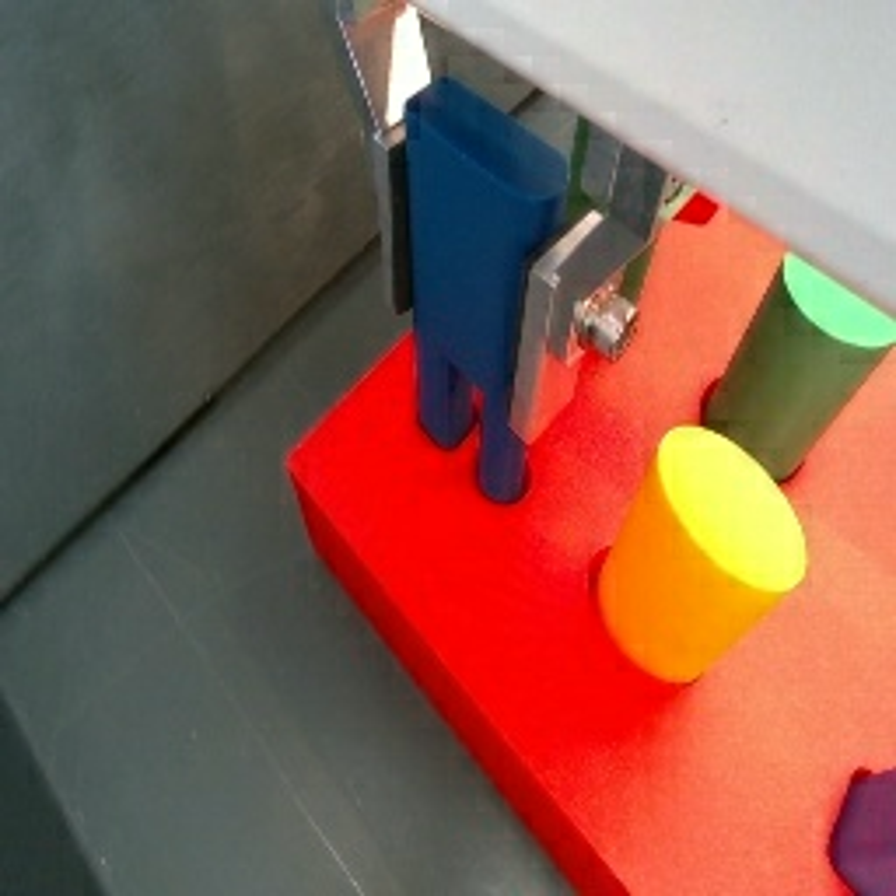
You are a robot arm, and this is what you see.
If you spun the picture half a turn, which of the yellow cylinder near (708,547) or the green cylinder near (810,344) would sit lower in the frame? Answer: the green cylinder
If the photo is cropped starting at the lower edge, would the yellow cylinder near (708,547) be removed before the green cylinder near (810,344)? Answer: yes
